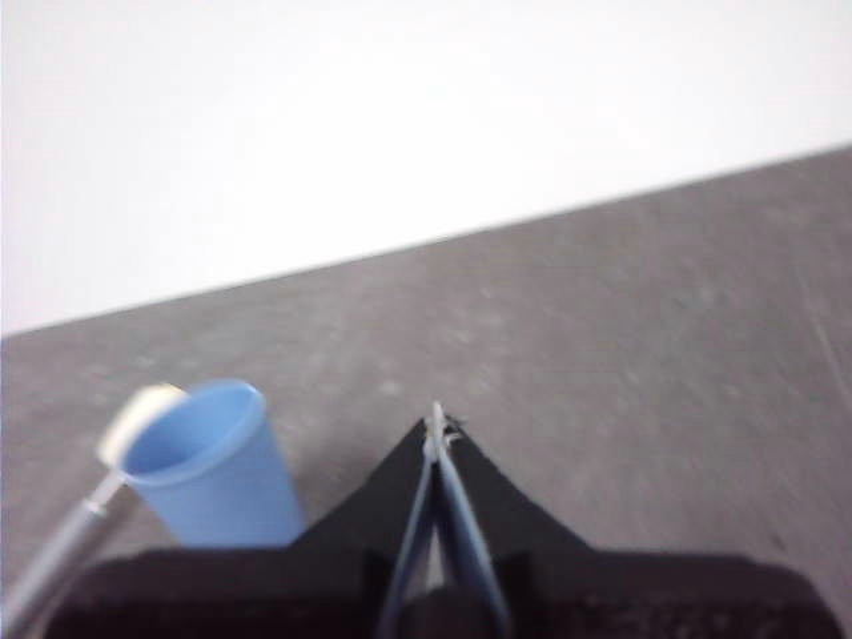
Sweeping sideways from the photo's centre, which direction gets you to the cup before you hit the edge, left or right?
left

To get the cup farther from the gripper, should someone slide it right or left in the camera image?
left

